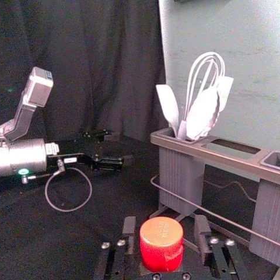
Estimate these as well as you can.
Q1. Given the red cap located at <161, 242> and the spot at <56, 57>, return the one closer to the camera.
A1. the red cap located at <161, 242>

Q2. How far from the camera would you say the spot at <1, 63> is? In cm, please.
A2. 69.3 cm

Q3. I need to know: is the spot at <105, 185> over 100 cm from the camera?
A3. no

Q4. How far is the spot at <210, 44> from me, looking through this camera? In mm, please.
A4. 827 mm

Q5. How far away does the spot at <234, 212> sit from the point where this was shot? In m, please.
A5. 0.417 m

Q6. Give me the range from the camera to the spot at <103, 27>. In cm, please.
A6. 84.3 cm

